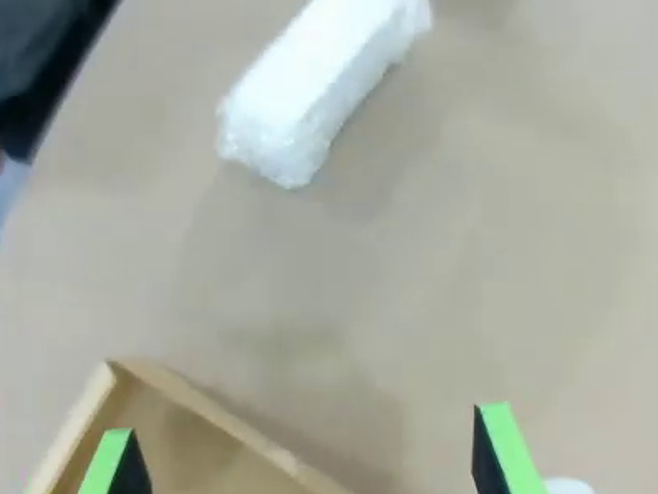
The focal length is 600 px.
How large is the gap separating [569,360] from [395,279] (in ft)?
0.472

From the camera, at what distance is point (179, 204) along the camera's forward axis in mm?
445

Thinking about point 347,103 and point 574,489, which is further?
point 347,103

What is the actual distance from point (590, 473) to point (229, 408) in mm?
273

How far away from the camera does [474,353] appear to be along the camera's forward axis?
0.419 m

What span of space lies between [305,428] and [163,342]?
12.2cm

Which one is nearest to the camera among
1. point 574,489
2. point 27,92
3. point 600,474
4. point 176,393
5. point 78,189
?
point 574,489

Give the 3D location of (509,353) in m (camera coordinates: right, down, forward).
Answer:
(0.131, 0.076, 0.418)

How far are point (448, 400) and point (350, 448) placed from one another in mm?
77

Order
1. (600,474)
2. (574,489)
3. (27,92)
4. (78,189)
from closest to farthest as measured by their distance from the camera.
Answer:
(574,489)
(600,474)
(78,189)
(27,92)

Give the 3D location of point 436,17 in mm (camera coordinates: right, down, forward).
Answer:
(90, -190, 470)

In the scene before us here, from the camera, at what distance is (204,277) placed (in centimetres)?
43.5

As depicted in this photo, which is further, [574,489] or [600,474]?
[600,474]

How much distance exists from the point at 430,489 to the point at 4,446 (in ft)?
1.095

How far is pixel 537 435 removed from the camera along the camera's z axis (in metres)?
0.406

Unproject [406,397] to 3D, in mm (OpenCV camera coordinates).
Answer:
(56, 106, 415)

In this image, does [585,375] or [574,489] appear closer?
[574,489]

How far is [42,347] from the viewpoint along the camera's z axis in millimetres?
429

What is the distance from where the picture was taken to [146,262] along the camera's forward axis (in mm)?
438

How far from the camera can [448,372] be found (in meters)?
0.417

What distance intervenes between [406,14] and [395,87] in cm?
7.0

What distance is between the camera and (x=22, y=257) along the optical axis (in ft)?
1.449

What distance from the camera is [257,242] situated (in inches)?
17.26
